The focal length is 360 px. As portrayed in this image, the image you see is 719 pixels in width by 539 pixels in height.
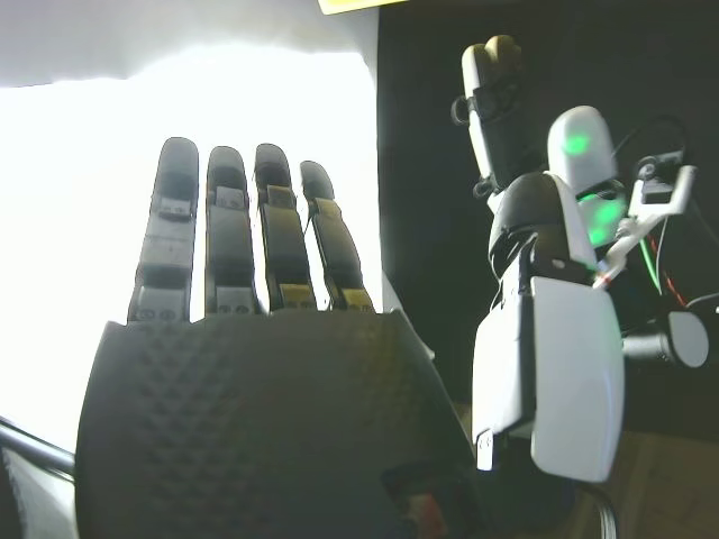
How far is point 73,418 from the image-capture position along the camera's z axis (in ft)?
1.201

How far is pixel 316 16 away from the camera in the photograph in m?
0.449
